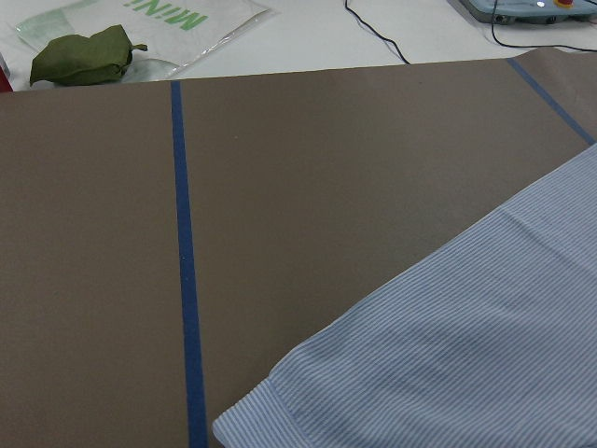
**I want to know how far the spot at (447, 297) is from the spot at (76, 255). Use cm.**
26.1 cm

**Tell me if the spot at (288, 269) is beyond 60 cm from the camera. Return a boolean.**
false

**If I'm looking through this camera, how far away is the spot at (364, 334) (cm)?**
27.6 cm

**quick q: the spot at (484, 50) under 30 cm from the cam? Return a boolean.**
false

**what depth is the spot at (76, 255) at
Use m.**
0.307 m

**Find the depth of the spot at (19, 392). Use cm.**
24.4 cm

